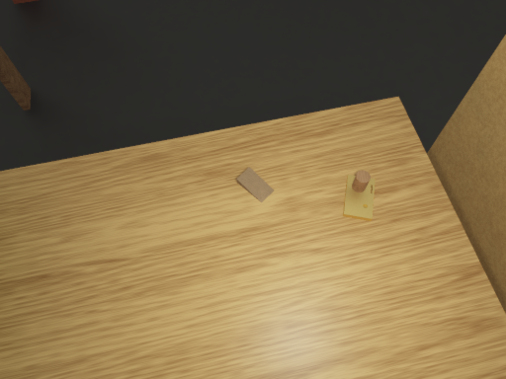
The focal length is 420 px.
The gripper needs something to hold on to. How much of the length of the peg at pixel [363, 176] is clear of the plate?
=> 5.7 cm
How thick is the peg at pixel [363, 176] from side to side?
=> 3.8 cm
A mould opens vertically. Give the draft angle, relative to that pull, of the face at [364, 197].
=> 89°
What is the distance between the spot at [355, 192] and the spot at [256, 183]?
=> 27.2 cm
